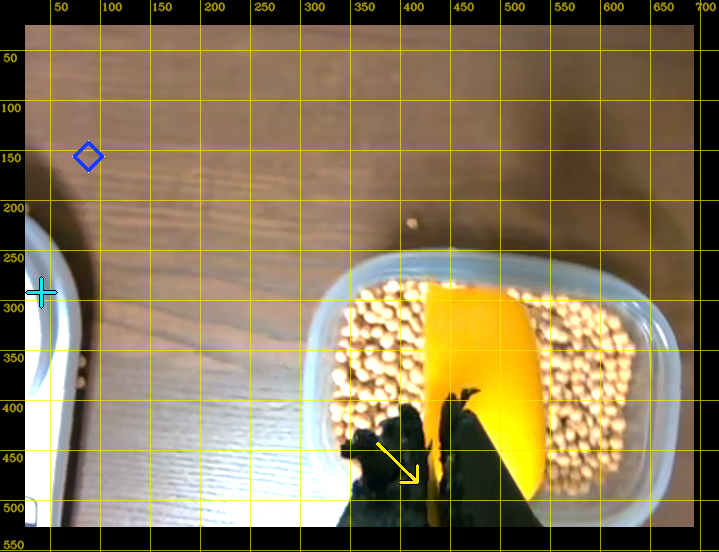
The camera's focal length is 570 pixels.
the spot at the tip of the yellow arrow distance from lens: 7 centimetres.
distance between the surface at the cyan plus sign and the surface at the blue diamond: 8 centimetres.
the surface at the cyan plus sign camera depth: 32 centimetres.
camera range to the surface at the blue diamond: 34 centimetres.
